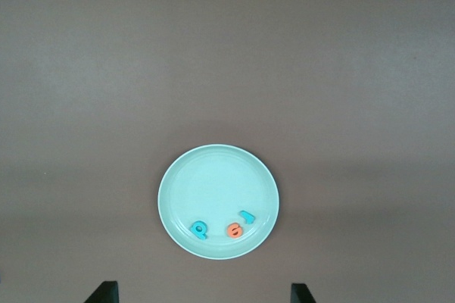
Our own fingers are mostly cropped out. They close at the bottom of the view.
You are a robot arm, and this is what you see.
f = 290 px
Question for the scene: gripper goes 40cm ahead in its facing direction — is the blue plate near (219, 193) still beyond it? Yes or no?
No

